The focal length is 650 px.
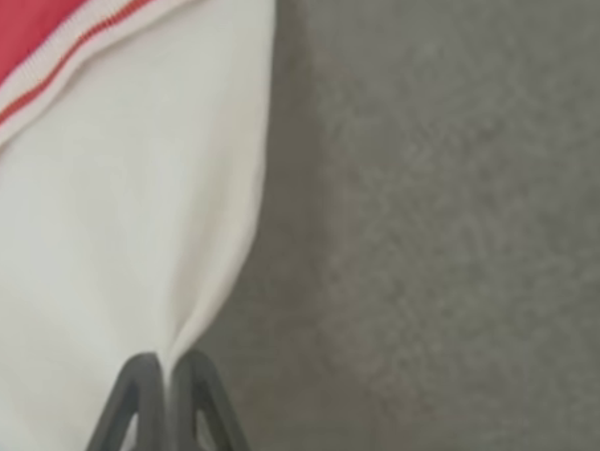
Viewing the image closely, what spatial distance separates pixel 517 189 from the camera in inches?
4.83

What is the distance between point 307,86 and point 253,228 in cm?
3.2

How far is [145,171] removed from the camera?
0.468 feet

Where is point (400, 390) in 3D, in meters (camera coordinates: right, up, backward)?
(0.019, -0.031, -0.123)

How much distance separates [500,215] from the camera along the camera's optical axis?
123 millimetres

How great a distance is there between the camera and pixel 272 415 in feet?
0.428

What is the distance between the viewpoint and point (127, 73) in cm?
15.2

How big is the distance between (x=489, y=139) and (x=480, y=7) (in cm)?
2.5

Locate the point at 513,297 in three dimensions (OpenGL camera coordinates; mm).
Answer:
(37, -13, -119)

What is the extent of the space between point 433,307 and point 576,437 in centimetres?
3.2

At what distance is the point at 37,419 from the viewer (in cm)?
13.9

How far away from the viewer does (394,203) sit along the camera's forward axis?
0.429ft

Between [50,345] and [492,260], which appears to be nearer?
[492,260]

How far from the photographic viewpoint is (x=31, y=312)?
147mm

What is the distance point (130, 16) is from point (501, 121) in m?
0.082

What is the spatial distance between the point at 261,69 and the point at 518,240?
6.1cm

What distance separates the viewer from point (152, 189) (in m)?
0.140

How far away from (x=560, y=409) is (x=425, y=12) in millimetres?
77

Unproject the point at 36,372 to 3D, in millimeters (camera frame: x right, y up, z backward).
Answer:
(-61, -33, -142)
